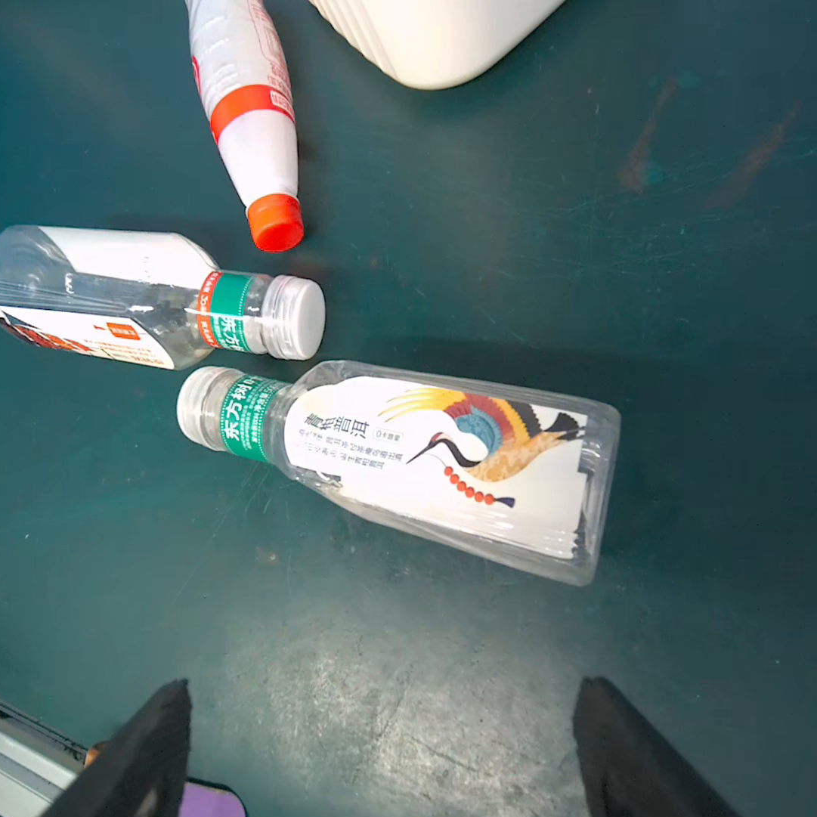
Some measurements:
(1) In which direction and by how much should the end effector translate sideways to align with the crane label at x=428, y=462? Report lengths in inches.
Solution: Looks like 0.9 in to the right.
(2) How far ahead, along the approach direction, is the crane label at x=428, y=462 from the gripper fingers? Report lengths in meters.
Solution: Approx. 0.098 m.
